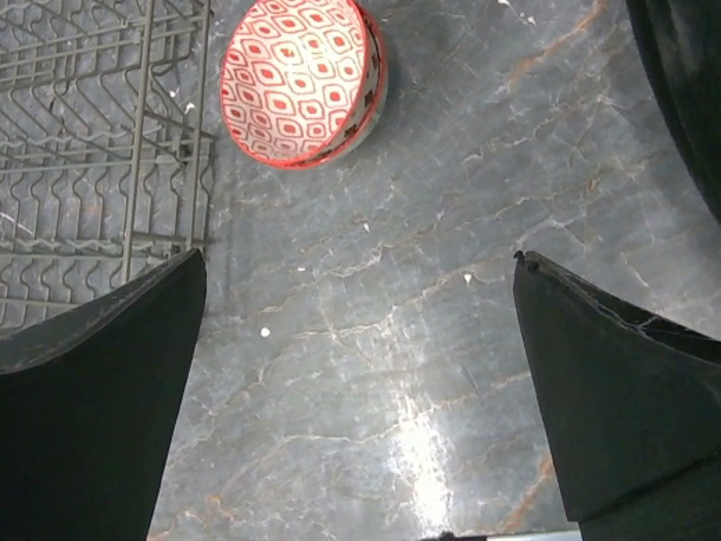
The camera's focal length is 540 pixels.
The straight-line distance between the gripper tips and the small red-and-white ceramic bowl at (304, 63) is 10 in.
